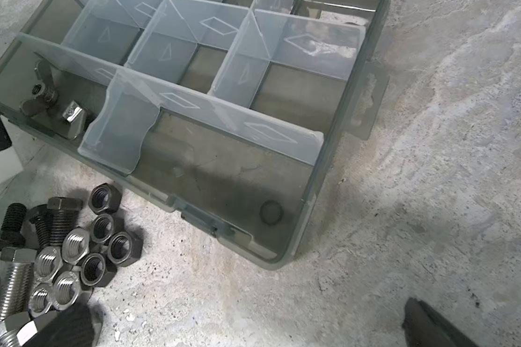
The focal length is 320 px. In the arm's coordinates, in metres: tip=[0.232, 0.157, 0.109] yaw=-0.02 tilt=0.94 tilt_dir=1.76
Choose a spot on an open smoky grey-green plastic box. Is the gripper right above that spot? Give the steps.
Open smoky grey-green plastic box: pixel (221, 179)
Spot straight below the gripper: (291, 309)
Error right in the picture ≈ -0.045 m
Error up in the picture ≈ 0.079 m
Picture right, in the arm's axes = (cos(yaw), sin(yaw)) = (cos(-0.02), sin(-0.02)) = (1.000, -0.020)
Picture up, in the arm's axes = (-sin(yaw), cos(yaw)) = (0.020, 1.000)
Move = error right · picture right + error up · picture up = -0.045 · (1.000, -0.020) + 0.079 · (0.020, 1.000) = (-0.043, 0.080) m
New position = tip + move = (0.232, 0.157) + (-0.043, 0.080) = (0.189, 0.237) m
Length of the move = √((-0.043)² + 0.080²) = 0.091 m
Lined up (within 0.02 m)? 0.091 ≥ 0.02, so no
